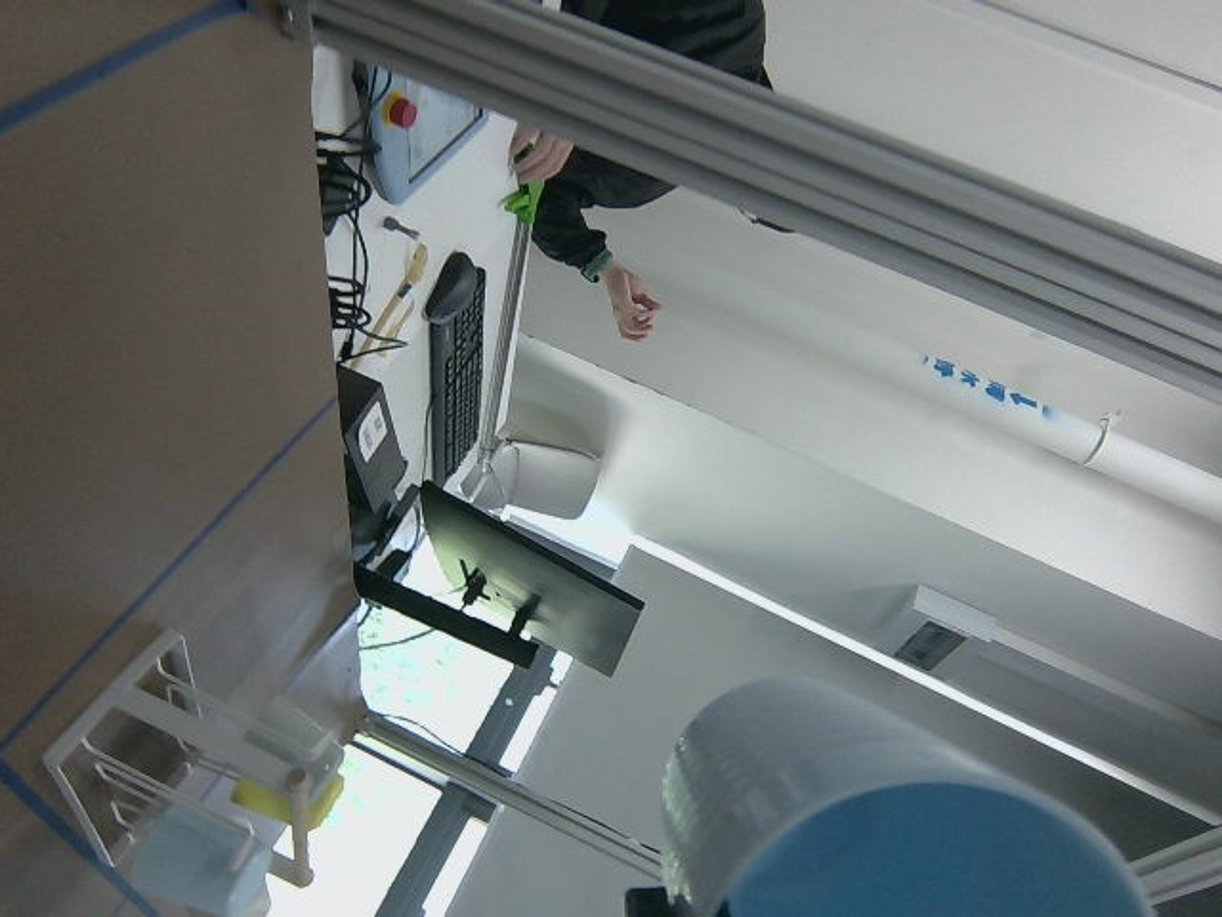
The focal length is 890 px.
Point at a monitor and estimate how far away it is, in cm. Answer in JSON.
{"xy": [569, 610], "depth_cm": 120.6}
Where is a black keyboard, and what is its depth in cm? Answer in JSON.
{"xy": [455, 339], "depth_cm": 133.9}
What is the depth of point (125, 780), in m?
0.769
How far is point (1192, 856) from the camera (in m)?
0.793
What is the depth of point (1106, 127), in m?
2.201
